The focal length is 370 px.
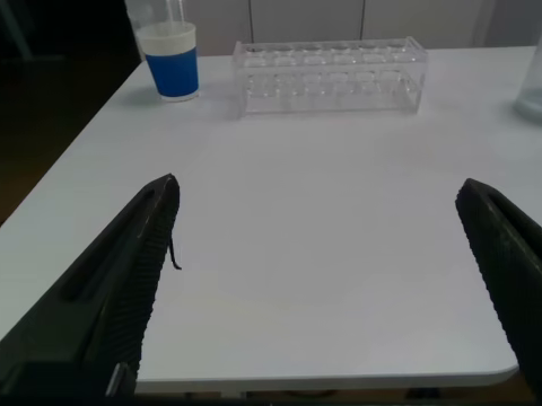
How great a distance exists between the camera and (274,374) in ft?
0.74

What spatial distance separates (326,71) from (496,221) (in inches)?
15.57

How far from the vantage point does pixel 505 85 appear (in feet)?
1.71

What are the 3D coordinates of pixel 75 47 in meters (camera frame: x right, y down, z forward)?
(-1.661, -1.320, 3.128)

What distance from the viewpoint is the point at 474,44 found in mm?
1061

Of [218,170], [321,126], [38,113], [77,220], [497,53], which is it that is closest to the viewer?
[77,220]

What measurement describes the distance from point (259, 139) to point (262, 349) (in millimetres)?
262

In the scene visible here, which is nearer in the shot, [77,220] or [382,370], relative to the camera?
[382,370]

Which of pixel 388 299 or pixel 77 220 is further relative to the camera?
pixel 77 220

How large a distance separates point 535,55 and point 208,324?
1.540 ft

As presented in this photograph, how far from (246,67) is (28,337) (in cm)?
43.2

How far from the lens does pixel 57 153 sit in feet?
6.17

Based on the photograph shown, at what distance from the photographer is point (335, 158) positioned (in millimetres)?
399

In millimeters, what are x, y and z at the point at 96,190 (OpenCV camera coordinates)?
(-177, -13, 377)

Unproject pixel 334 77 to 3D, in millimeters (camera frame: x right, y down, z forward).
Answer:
(81, -158, 455)

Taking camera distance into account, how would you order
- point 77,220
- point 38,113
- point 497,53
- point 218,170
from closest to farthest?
point 77,220 → point 218,170 → point 497,53 → point 38,113

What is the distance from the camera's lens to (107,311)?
0.236ft

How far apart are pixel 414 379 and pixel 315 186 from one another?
0.19m

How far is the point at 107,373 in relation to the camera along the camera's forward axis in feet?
0.23

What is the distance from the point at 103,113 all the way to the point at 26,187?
146.1 cm

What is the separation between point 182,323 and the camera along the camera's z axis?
0.26 m

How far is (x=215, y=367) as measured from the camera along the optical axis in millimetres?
231

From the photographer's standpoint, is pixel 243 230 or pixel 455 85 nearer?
pixel 243 230
